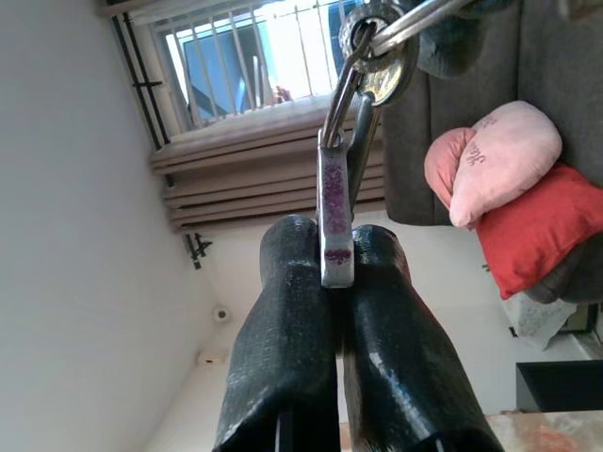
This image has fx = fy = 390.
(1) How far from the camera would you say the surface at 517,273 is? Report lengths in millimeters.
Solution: I'd say 846 millimeters.
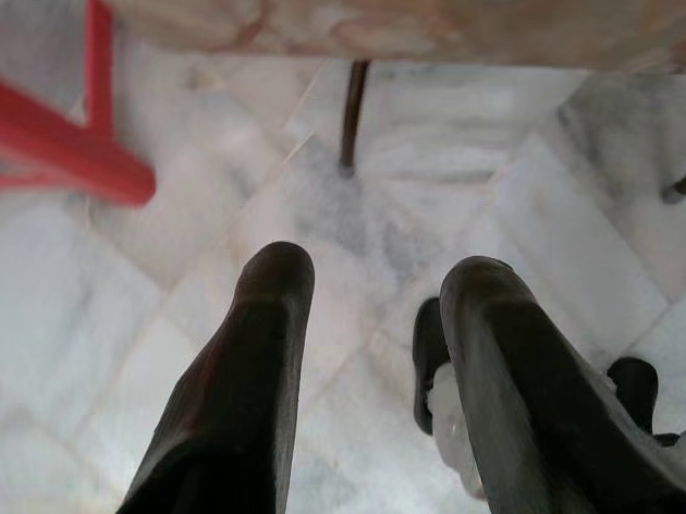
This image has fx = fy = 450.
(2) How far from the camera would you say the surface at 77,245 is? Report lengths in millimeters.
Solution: I'd say 690 millimeters.
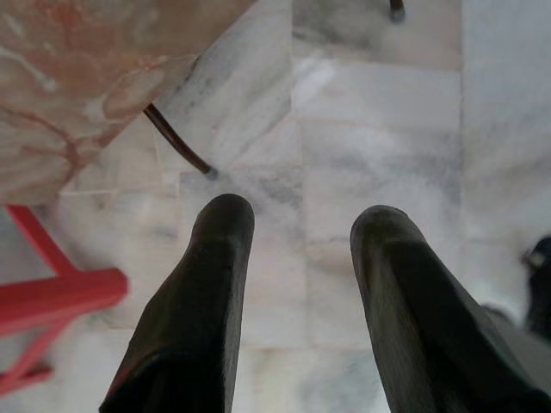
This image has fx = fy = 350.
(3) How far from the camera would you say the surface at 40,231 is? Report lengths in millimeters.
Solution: I'd say 712 millimeters.
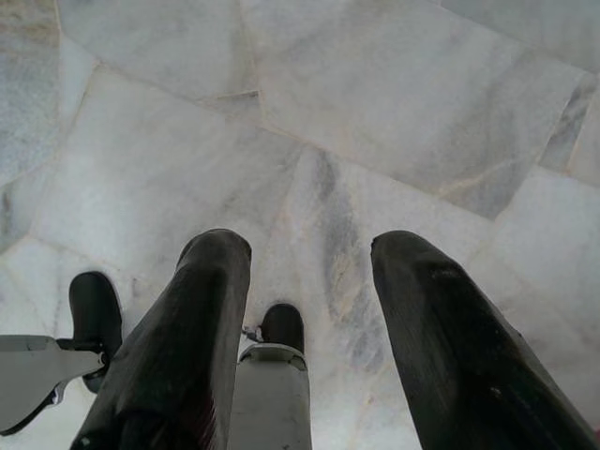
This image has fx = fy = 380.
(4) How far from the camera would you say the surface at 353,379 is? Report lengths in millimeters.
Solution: I'd say 629 millimeters.
